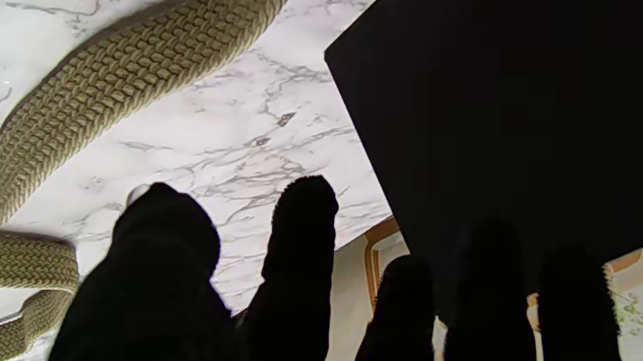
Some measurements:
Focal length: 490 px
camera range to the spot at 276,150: 32.9 cm
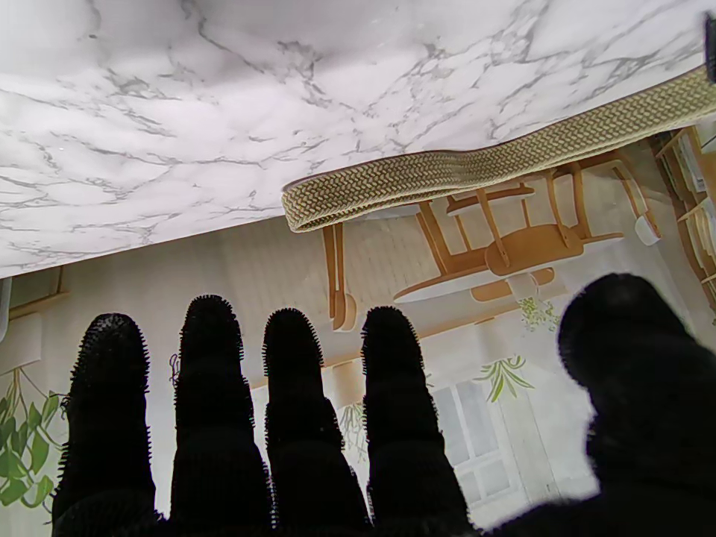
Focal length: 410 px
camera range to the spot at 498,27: 18.3 cm
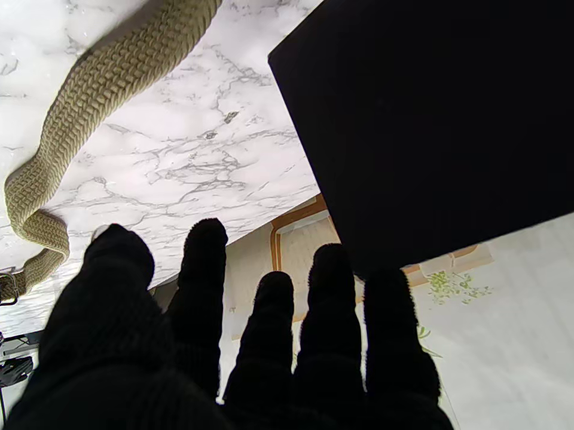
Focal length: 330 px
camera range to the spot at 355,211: 17.2 cm
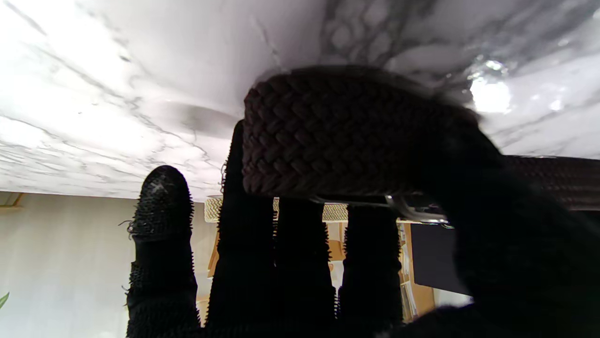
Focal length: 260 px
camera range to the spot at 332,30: 6.1 cm
